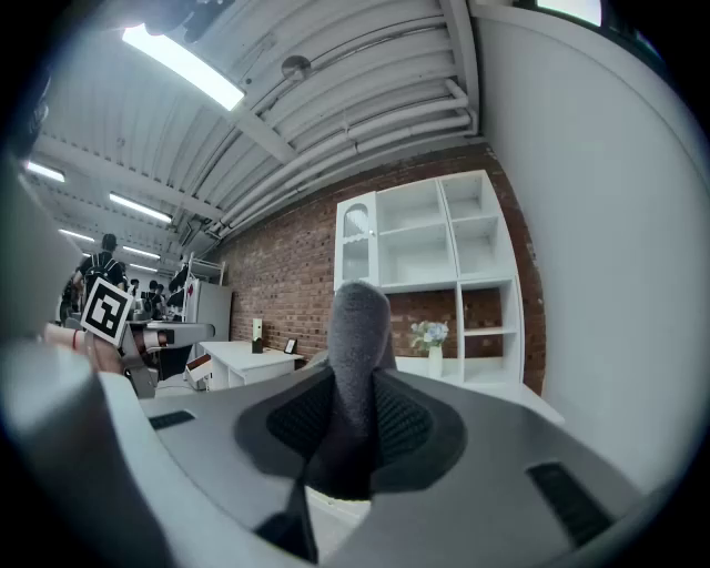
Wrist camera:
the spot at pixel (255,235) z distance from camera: 2315 mm
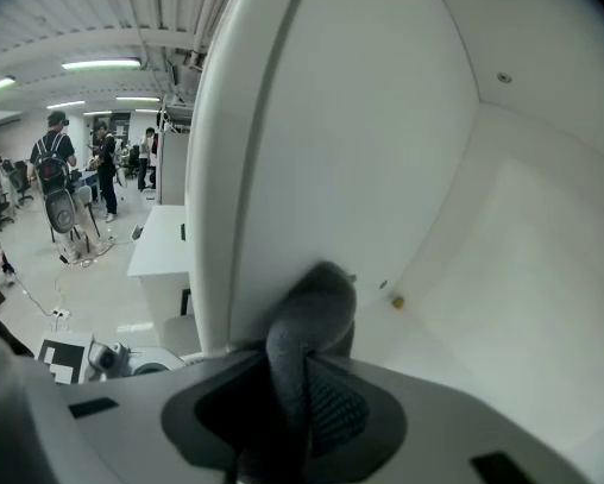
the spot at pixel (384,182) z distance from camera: 112 mm
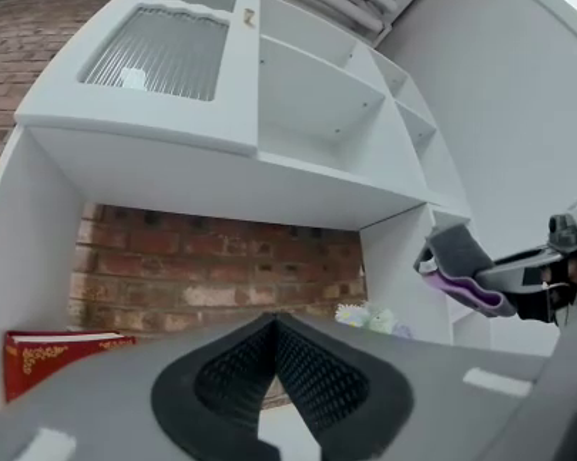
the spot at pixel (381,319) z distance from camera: 355 mm
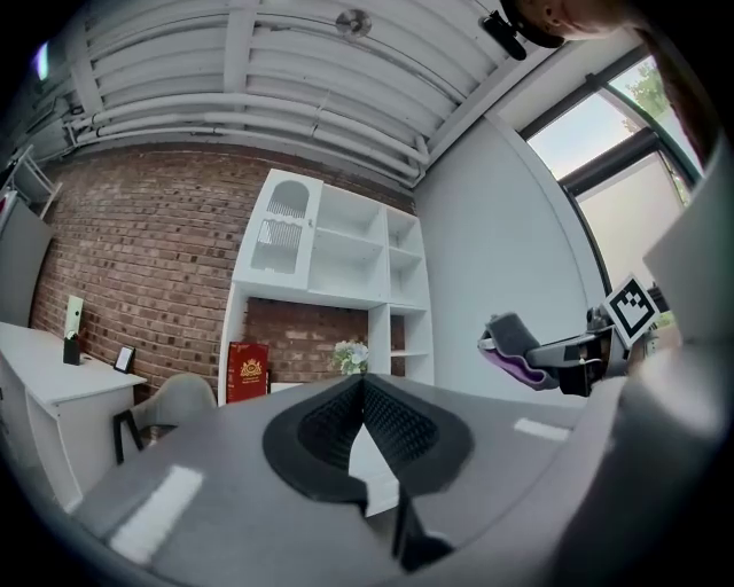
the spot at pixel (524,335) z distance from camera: 193 mm
